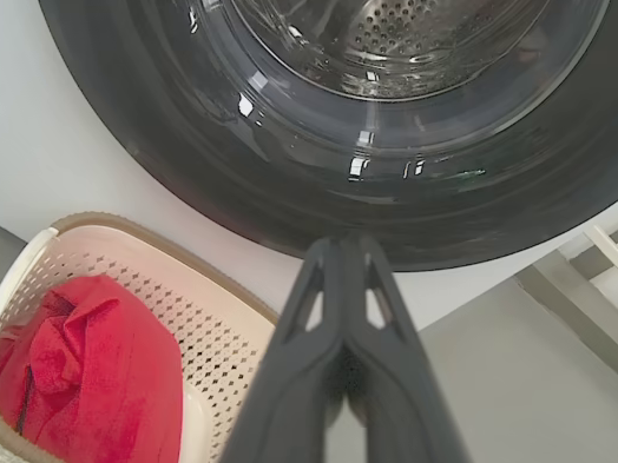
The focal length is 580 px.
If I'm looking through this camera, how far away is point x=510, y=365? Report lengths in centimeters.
Approx. 134.9 centimeters
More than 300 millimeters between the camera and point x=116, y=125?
Yes
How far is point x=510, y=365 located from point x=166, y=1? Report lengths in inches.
Approx. 46.9 inches
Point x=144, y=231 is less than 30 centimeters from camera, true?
No
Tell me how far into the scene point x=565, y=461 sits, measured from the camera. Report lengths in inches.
Approx. 49.4 inches
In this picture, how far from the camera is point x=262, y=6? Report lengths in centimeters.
Approx. 48.1 centimeters
